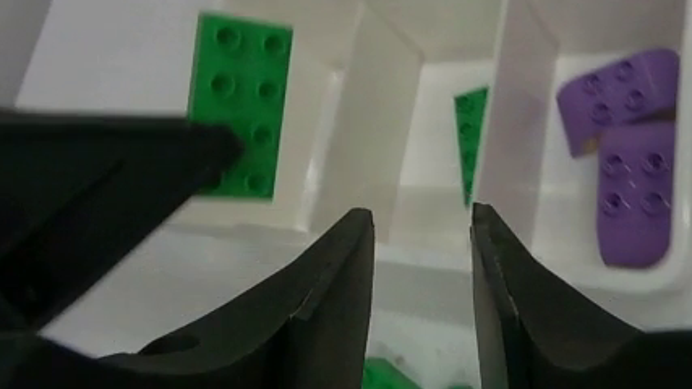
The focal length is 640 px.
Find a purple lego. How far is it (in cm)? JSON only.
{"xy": [632, 88], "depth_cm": 29.1}
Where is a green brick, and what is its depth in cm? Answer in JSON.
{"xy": [240, 64], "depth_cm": 21.4}
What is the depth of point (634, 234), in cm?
25.2
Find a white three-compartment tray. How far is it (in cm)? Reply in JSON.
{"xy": [517, 10], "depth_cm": 29.6}
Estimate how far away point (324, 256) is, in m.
0.110
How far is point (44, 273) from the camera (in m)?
0.183
